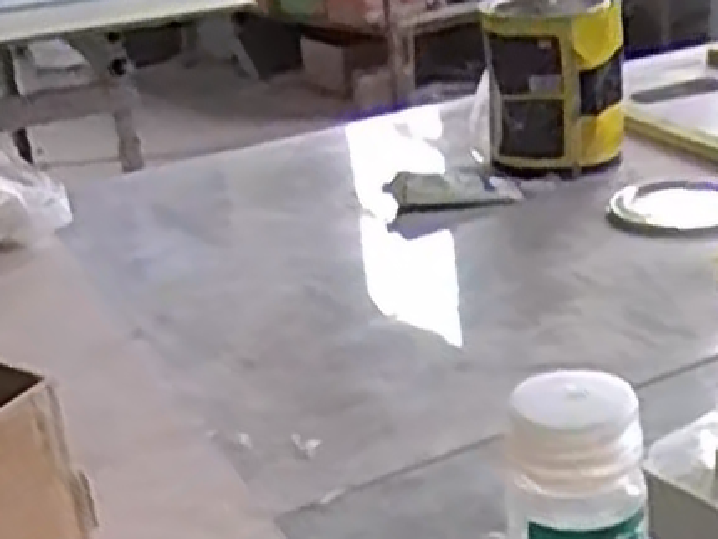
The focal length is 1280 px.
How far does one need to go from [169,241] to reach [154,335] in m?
0.130

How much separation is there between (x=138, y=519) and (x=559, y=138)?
70.7 cm

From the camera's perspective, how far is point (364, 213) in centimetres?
127.4

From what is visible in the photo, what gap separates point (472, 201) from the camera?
128.4 centimetres

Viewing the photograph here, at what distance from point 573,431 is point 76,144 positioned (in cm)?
254.9

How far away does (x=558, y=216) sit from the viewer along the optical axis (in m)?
1.234

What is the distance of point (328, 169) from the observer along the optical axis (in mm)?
1429

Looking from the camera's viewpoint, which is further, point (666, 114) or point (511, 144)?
point (666, 114)

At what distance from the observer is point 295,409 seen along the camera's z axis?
3.023ft

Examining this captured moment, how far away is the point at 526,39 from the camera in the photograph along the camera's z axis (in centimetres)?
128.2

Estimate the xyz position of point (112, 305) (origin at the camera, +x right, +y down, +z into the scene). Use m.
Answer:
(-0.206, 0.030, 1.091)

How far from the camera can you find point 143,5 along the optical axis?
7.712 ft

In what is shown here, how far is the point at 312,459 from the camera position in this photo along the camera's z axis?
86.4 centimetres

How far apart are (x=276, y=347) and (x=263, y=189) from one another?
0.404 m

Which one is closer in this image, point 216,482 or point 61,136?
point 216,482

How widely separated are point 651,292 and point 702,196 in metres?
0.192

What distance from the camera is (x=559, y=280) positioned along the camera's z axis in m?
1.107

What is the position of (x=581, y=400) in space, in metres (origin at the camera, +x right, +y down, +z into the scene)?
(0.069, 0.040, 0.394)

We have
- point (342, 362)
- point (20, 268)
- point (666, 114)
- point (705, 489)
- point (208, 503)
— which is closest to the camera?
point (705, 489)

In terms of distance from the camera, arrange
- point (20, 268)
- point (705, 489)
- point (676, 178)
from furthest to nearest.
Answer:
point (676, 178) → point (20, 268) → point (705, 489)

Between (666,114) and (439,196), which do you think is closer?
(439,196)

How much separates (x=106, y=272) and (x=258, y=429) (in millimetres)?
321

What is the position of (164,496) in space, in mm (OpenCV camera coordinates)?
(-112, 131, 749)
